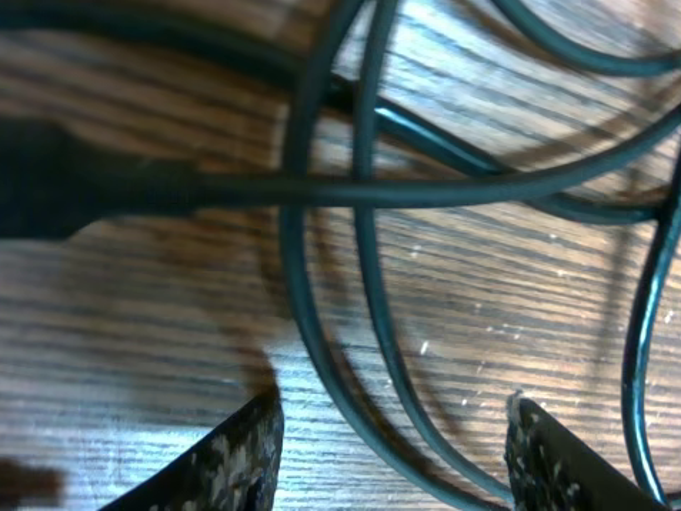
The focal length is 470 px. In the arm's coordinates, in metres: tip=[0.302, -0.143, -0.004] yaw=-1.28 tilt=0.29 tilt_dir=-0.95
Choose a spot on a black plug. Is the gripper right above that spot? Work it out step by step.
Black plug: at (34, 183)
Spot straight below the gripper: (386, 397)
Offset right in the image ≈ -0.055 m
Offset up in the image ≈ 0.050 m
Image right, in the arm's axes = (cos(yaw), sin(yaw)) = (cos(-1.28), sin(-1.28)) = (0.287, -0.958)
Image up, in the arm's axes = (-sin(yaw), cos(yaw)) = (0.958, 0.287)
Move = offset right × image right + offset up × image up = -0.055 × (0.287, -0.958) + 0.050 × (0.958, 0.287) = (0.032, 0.067) m
Target = tip + move = (0.302, -0.143) + (0.032, 0.067) = (0.334, -0.076) m
Length of the move = √(0.032² + 0.067²) = 0.074 m
Lined up (within 0.02 m)? 0.074 ≥ 0.02, so no
